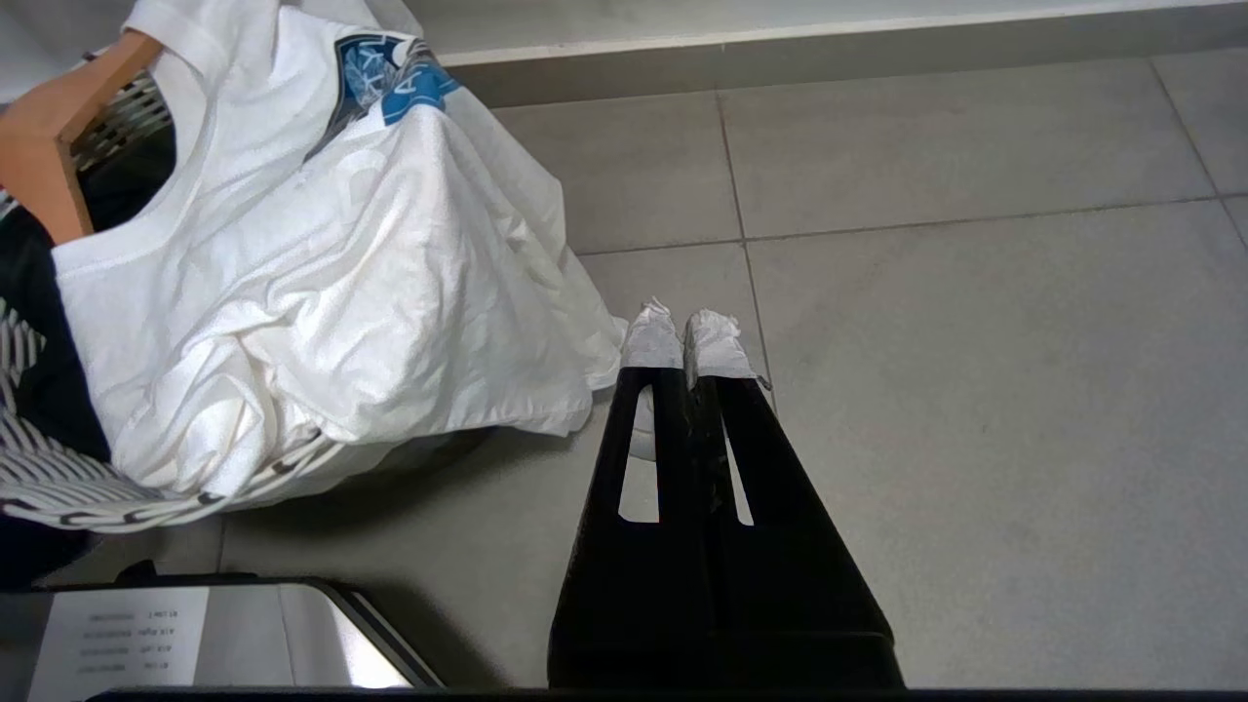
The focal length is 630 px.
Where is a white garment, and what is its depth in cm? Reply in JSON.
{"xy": [348, 295], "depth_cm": 36.6}
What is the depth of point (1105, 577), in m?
0.653
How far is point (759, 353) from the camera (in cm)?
73.0
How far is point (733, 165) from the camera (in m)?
0.831
